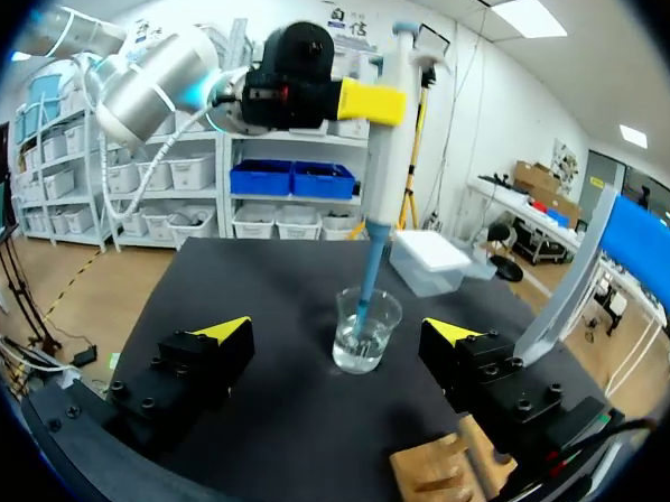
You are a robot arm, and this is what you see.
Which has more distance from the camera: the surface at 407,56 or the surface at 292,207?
The surface at 292,207

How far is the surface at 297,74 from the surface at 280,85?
3.5 centimeters

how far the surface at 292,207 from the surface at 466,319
171.2 centimeters

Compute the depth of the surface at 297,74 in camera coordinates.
16.2 centimeters

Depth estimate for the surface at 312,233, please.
166.9 centimeters

